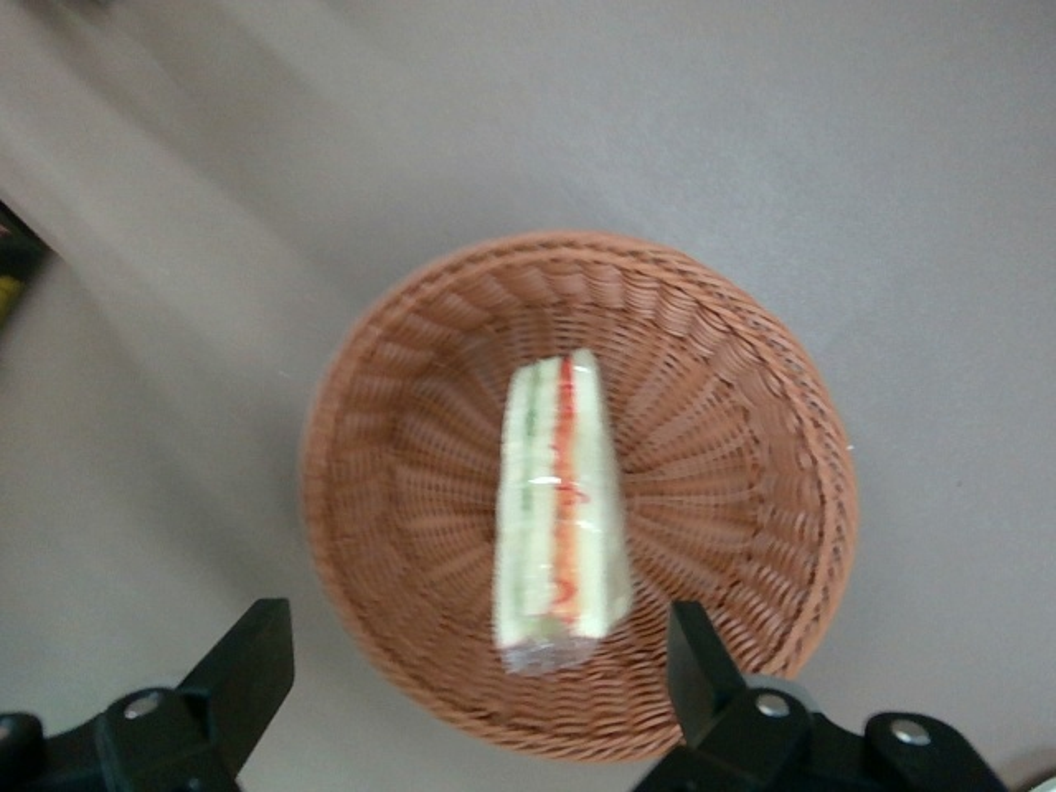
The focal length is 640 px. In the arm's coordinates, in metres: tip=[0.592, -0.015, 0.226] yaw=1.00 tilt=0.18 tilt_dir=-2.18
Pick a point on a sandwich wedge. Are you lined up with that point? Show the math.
Sandwich wedge: pixel (561, 504)
Where the gripper would land: (556, 470)
Gap right in the image ≈ 0.004 m
Gap up in the image ≈ -0.013 m
Image right, in the arm's axes = (cos(yaw), sin(yaw)) = (cos(1.00), sin(1.00)) = (0.540, 0.841)
Image up, in the arm's axes = (-sin(yaw), cos(yaw)) = (-0.841, 0.540)
Move = gap right × image right + gap up × image up = 0.004 × (0.540, 0.841) + (-0.013) × (-0.841, 0.540) = (0.013, -0.004) m
New position = tip + move = (0.592, -0.015) + (0.013, -0.004) = (0.605, -0.019) m
Length of the move = √(0.013² + (-0.004)²) = 0.014 m
Lined up (within 0.02 m)? 0.014 < 0.02, so yes
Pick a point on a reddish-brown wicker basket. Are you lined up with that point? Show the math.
Reddish-brown wicker basket: pixel (751, 447)
Where the gripper would land: (556, 470)
Gap right in the image ≈ 0.099 m
Gap up in the image ≈ -0.004 m
Image right, in the arm's axes = (cos(yaw), sin(yaw)) = (cos(1.00), sin(1.00)) = (0.540, 0.841)
Image up, in the arm's axes = (-sin(yaw), cos(yaw)) = (-0.841, 0.540)
Move = gap right × image right + gap up × image up = 0.099 × (0.540, 0.841) + (-0.004) × (-0.841, 0.540) = (0.057, 0.081) m
New position = tip + move = (0.592, -0.015) + (0.057, 0.081) = (0.649, 0.066) m
Length of the move = √(0.057² + 0.081²) = 0.099 m
Lined up (within 0.02 m)? 0.099 ≥ 0.02, so no
